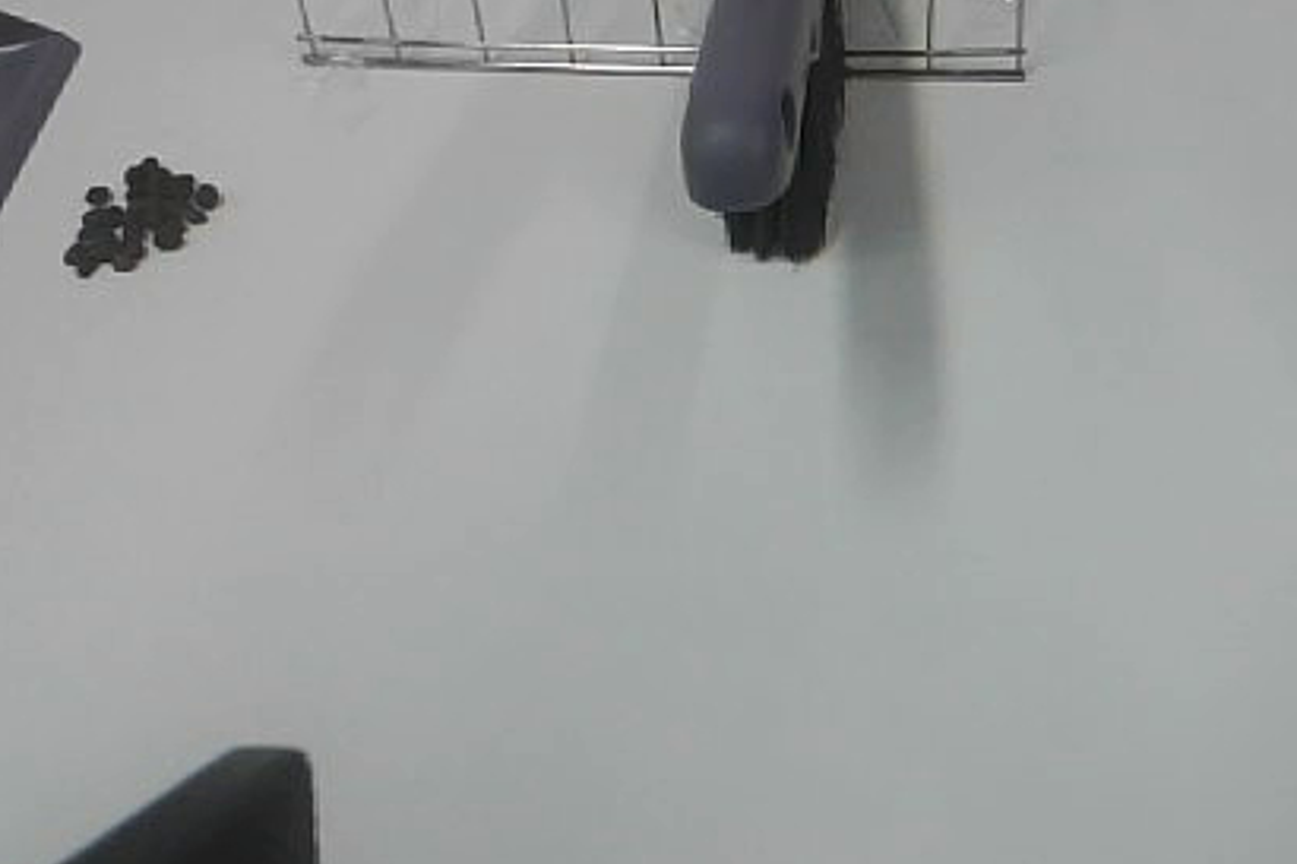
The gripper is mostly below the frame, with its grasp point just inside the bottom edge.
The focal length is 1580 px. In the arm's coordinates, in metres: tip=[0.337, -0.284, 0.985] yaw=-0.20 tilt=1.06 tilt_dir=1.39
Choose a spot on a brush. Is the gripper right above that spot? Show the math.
Brush: at (773, 7)
Spot straight below the gripper: below the image
Offset right in the image ≈ -0.019 m
Offset up in the image ≈ 0.332 m
Image right, in the arm's axes = (cos(yaw), sin(yaw)) = (cos(-0.20), sin(-0.20)) = (0.980, -0.199)
Image up, in the arm's axes = (-sin(yaw), cos(yaw)) = (0.199, 0.980)
Move = offset right × image right + offset up × image up = -0.019 × (0.980, -0.199) + 0.332 × (0.199, 0.980) = (0.047, 0.329) m
New position = tip + move = (0.337, -0.284) + (0.047, 0.329) = (0.384, 0.045) m
Length of the move = √(0.047² + 0.329²) = 0.332 m
Lined up (within 0.02 m)? 0.332 ≥ 0.02, so no
